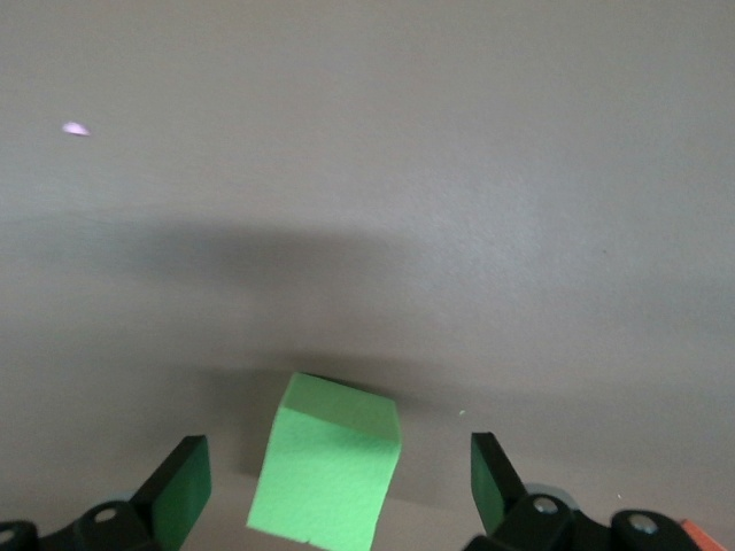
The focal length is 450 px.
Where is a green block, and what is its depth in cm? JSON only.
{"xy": [333, 452], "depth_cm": 19.9}
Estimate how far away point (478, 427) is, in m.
0.26
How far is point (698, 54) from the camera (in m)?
0.24
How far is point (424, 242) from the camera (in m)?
0.25
